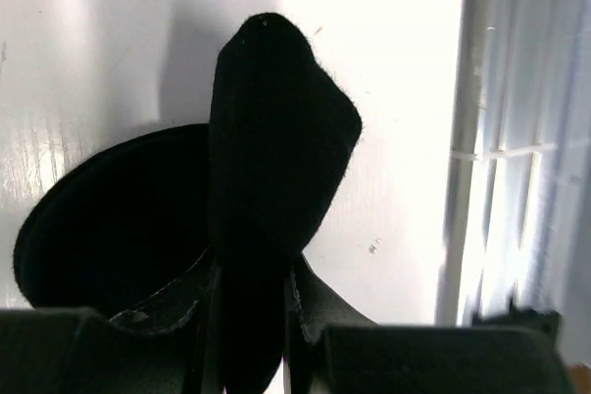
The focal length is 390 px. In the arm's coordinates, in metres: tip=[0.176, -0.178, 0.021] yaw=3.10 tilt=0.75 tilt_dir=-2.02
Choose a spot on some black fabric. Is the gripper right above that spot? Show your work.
Black fabric: pixel (119, 227)
Going straight down, the gripper lands at: (248, 236)
Offset right in the image ≈ -0.051 m
Offset up in the image ≈ 0.011 m
Image right, in the arm's axes = (cos(yaw), sin(yaw)) = (cos(3.10), sin(3.10)) = (-0.999, 0.042)
Image up, in the arm's axes = (-sin(yaw), cos(yaw)) = (-0.042, -0.999)
Move = offset right * image right + offset up * image up = -0.051 * (-0.999, 0.042) + 0.011 * (-0.042, -0.999) = (0.050, -0.013) m
New position = tip + move = (0.176, -0.178) + (0.050, -0.013) = (0.226, -0.191) m
Distance to move = sqrt(0.050^2 + (-0.013)^2) = 0.052 m
Lined up (within 0.02 m)? 0.052 >= 0.02, so no
